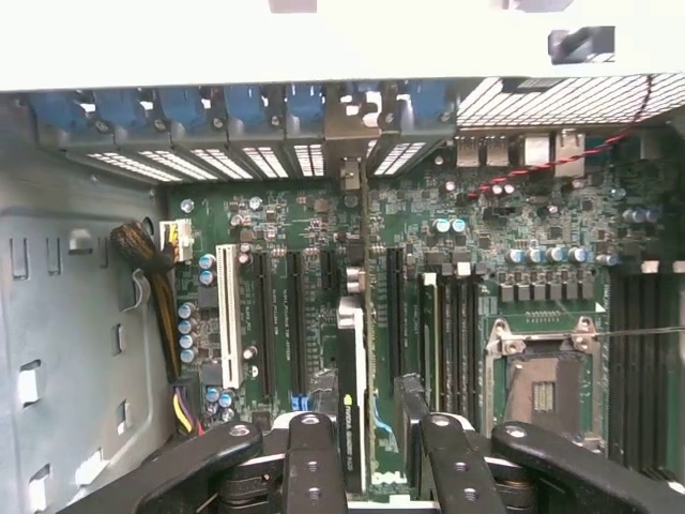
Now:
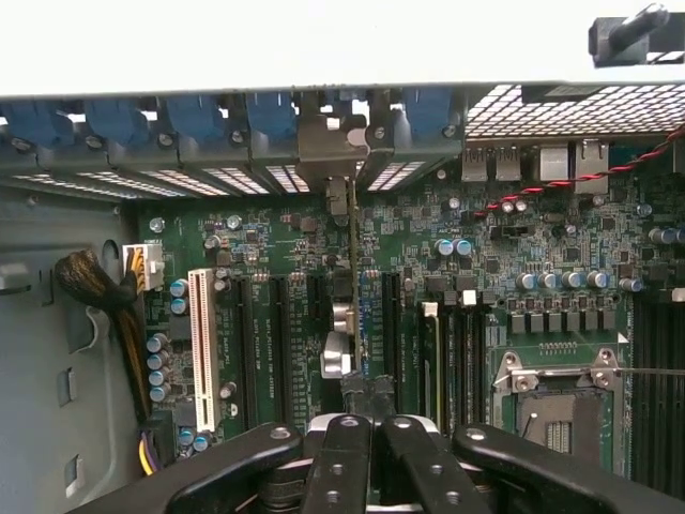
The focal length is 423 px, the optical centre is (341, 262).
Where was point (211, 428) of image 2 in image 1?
[235, 386]
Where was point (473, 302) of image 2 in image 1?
[467, 273]
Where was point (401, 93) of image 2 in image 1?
[407, 86]
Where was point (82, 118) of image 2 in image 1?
[151, 105]
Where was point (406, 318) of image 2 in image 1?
[407, 289]
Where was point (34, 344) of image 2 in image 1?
[95, 299]
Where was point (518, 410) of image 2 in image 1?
[507, 371]
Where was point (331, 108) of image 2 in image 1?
[350, 98]
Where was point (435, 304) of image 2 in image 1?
[433, 274]
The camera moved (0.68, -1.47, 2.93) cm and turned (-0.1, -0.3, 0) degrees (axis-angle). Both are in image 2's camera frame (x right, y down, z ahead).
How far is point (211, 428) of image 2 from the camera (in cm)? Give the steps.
Match in image 1: (235, 386)
Lens distortion: small
Without the rotation = (235, 386) rotated by (0.1, 0.3, 0) degrees = (237, 385)
Disparity in y = 385 - 428 = -43 px
Pixels from centre = 385 - 262 = 123 px
Depth = (focal length * move down - pixels from centre * move ahead) / disparity = (423 * (-1.47) - 123 * 2.93) / (-43) = (-621.81 - 360.39) / (-43) = -982.2 / (-43) = 22.8 cm
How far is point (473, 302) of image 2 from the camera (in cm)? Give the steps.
Match in image 1: (467, 273)
Lens distortion: small
Without the rotation = (467, 273) rotated by (0.1, 0.3, 0) degrees = (469, 272)
Disparity in y = 272 - 302 = -30 px
Pixels from centre = 272 - 262 = 10 px
Depth = (focal length * move down - pixels from centre * move ahead) / disparity = (423 * (-1.47) - 10 * 2.93) / (-30) = (-621.81 - 29.3) / (-30) = -651.11 / (-30) = 21.7 cm
